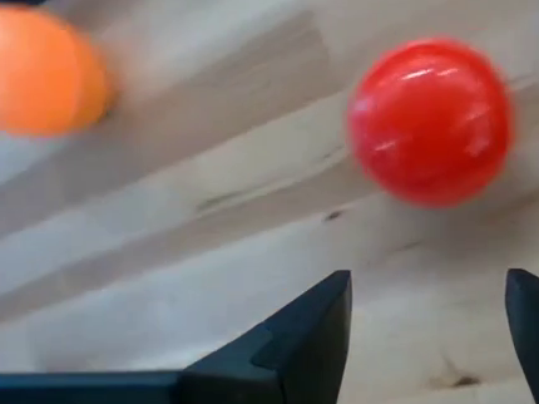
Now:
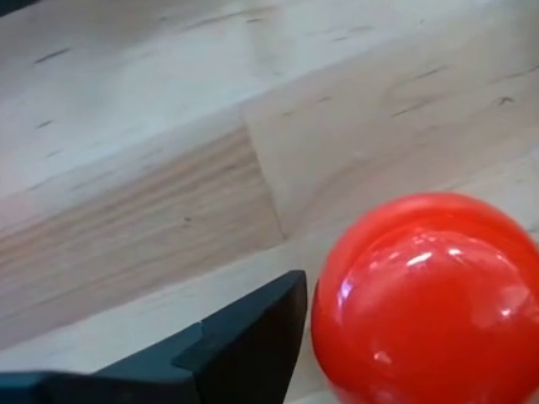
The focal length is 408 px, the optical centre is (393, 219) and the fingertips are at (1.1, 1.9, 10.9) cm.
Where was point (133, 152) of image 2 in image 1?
[233, 32]
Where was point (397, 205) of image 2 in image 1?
[408, 47]
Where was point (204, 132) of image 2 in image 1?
[281, 14]
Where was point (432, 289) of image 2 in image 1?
[418, 96]
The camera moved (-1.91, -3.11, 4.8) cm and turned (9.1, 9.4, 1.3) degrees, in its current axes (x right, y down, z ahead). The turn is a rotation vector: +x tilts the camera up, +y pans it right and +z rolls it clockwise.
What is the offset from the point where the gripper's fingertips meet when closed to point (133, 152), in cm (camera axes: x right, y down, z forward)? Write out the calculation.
Same point in image 1: (233, 32)
Lens distortion: small
With the camera's turn undone = (233, 32) rotated by (-9.1, -9.4, -1.3) degrees = (158, 99)
Disparity in y = 99 - 152 = -53 px
Pixels from centre = 99 - 219 = -120 px
Depth = (focal length * move down - pixels from centre * move ahead) / disparity = (408 * (-3.11) - (-120) * 4.8) / (-53) = (-1268.88 - (-576)) / (-53) = -692.88 / (-53) = 13.1 cm
Right of the camera = (x - centre x) * depth / focal length = (133 - 393) * 13.1 / 408 = -8.3 cm
Down from the camera = (y - centre y) * depth / focal length = (152 - 219) * 13.1 / 408 = -2.2 cm
Offset = (right, down, depth) - fingertips = (-8.3, -2.2, 13.1) - (1.1, 1.9, 10.9) = (-9.4, -4.1, 2.2) cm
Between the fingers? no
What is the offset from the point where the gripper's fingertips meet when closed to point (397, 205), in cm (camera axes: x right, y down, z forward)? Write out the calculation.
Same point in image 1: (408, 47)
Lens distortion: small
With the camera's turn undone = (408, 47) rotated by (-9.1, -9.4, -1.3) degrees = (339, 119)
Disparity in y = 119 - 205 = -86 px
Pixels from centre = 119 - 219 = -100 px
Depth = (focal length * move down - pixels from centre * move ahead) / disparity = (408 * (-3.11) - (-100) * 4.8) / (-86) = (-1268.88 - (-480)) / (-86) = -788.88 / (-86) = 9.2 cm
Right of the camera = (x - centre x) * depth / focal length = (397 - 393) * 9.2 / 408 = 0.1 cm
Down from the camera = (y - centre y) * depth / focal length = (205 - 219) * 9.2 / 408 = -0.3 cm
Offset = (right, down, depth) - fingertips = (0.1, -0.3, 9.2) - (1.1, 1.9, 10.9) = (-1.0, -2.2, -1.7) cm
Between the fingers? no
